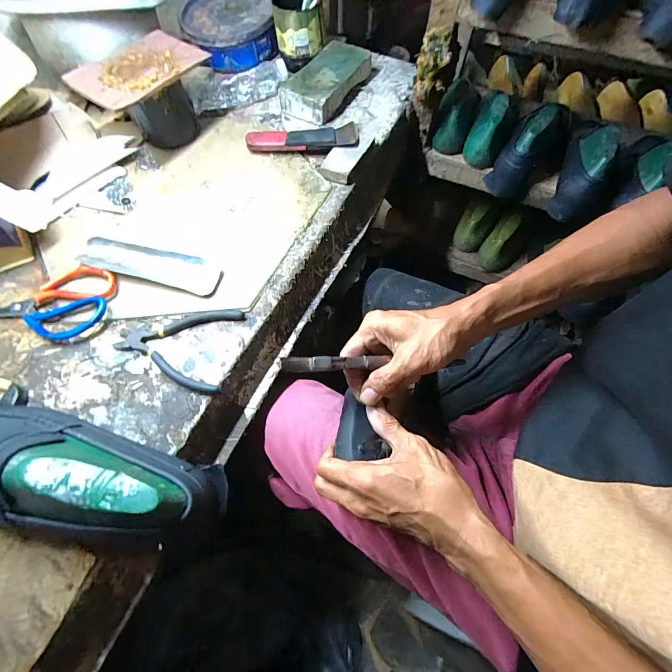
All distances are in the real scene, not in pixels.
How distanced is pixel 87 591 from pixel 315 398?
28.9cm

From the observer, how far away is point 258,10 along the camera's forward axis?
2.206 ft

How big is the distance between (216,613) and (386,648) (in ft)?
1.17

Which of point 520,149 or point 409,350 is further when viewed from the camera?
point 520,149

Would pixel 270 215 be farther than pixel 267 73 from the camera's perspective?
No

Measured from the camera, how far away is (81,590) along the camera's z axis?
30.5 cm

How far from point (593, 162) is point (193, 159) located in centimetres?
65.7

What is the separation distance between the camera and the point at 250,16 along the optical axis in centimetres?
66.1

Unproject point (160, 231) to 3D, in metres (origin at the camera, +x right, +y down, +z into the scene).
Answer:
(-0.251, -0.150, 0.491)

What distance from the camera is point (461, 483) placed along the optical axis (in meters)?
0.29

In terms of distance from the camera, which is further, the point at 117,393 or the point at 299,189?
the point at 299,189

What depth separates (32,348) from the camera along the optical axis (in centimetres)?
41.8

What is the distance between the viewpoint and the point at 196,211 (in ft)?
1.67

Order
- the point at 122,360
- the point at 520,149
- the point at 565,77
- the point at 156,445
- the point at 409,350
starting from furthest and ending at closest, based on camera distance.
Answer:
the point at 565,77, the point at 520,149, the point at 122,360, the point at 156,445, the point at 409,350

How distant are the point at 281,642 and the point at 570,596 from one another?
24.90 inches

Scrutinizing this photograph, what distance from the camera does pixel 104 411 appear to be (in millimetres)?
378

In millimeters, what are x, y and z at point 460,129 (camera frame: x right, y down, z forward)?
(245, -405, 675)

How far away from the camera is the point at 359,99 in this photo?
0.62 metres

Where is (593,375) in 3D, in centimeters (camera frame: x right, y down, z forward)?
(26.9, 4.2, 35.9)

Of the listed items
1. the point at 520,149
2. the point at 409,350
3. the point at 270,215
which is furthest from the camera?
the point at 520,149

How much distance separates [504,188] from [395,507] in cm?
63.0

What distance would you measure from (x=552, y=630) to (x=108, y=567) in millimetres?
372

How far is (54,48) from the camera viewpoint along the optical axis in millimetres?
531
